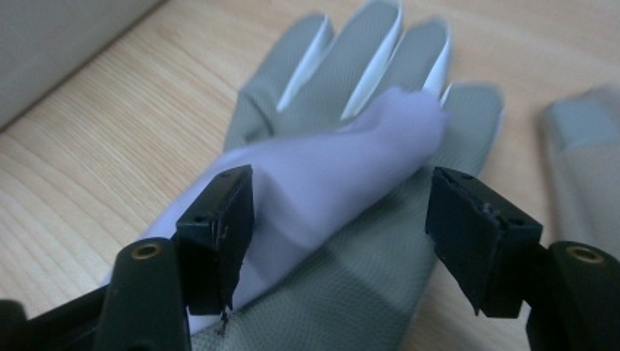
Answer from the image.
- farther item, point column 225, row 76 vs point column 138, row 193: point column 225, row 76
- measured depth of point column 72, row 29: 18 centimeters
- shallower of point column 15, row 185 and point column 149, row 62: point column 15, row 185
- camera-nearest of point column 372, row 271 and point column 559, row 225: point column 372, row 271
- estimated 3D distance, point column 225, row 76 to point column 149, row 62: 5 centimeters
- d(point column 372, row 271, point column 72, row 29): 21 centimeters
- Euclidean distance point column 15, row 185 to point column 559, row 225: 26 centimeters
